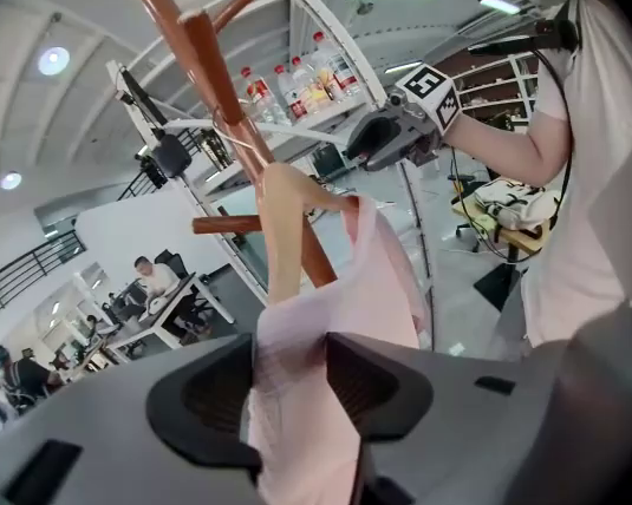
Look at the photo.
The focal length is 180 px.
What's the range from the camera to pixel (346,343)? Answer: 7.7cm
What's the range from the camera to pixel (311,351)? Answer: 9.2cm
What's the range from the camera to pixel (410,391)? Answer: 4.3cm
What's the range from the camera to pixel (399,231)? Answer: 59.7cm
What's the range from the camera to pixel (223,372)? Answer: 5.7cm
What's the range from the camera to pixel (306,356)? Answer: 9.2cm
